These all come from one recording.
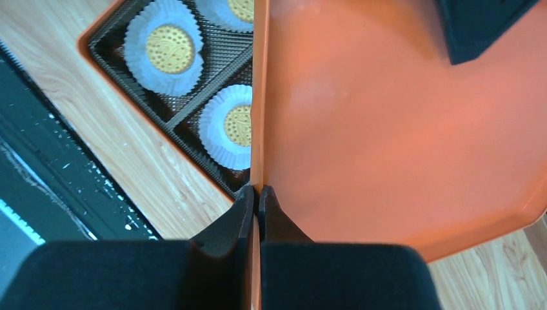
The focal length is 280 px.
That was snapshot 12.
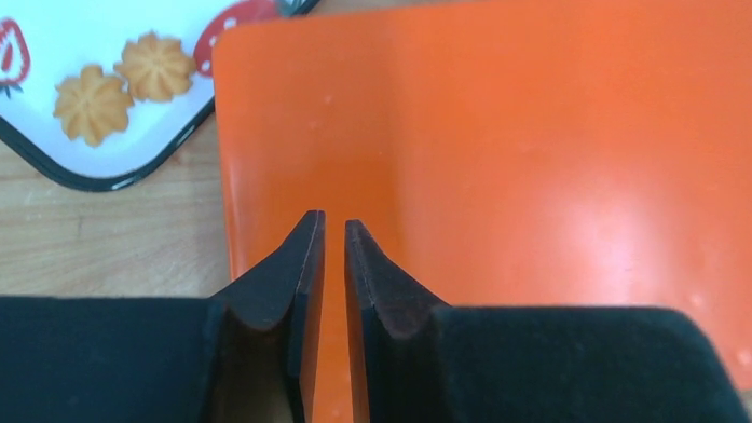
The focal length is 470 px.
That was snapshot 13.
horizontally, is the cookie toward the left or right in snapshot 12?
left

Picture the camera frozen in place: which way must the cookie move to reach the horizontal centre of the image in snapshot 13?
right

